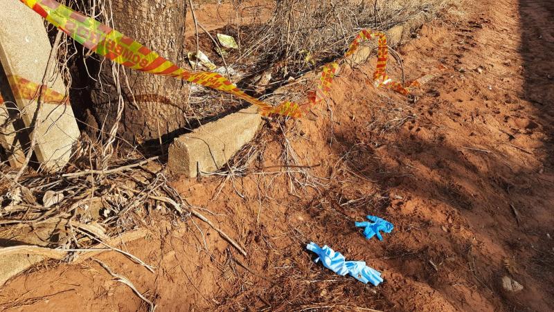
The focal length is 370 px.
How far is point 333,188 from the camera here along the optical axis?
3457 mm

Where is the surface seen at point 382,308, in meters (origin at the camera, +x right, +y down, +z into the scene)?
(0.72, 1.04, 2.51)

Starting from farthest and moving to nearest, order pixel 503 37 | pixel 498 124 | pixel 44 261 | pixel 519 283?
pixel 503 37 > pixel 498 124 > pixel 519 283 > pixel 44 261

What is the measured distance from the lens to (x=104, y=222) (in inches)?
98.8

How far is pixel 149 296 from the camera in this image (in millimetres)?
2357

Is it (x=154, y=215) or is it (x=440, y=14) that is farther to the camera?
(x=440, y=14)

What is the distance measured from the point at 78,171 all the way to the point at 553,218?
13.6 feet

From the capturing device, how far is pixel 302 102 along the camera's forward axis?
4020 millimetres

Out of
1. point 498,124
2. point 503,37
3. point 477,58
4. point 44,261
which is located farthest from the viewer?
point 503,37

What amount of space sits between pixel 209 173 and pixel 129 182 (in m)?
0.62

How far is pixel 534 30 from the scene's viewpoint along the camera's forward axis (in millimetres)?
9320

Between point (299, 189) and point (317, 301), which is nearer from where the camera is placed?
point (317, 301)

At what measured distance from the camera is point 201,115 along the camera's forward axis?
3.70 metres

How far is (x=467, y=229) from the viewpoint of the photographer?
311 cm

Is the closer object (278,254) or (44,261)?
(44,261)

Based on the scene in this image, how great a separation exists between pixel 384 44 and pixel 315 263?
3802 millimetres

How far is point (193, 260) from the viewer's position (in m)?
2.61

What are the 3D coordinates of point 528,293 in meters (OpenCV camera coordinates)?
(1.90, 1.04, 2.77)

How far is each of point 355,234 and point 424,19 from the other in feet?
21.2

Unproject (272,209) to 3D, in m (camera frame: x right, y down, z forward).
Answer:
(-0.04, 0.46, 3.12)

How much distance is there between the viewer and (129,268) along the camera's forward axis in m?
2.43

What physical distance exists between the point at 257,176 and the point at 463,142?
2465mm

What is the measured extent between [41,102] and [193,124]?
126 cm
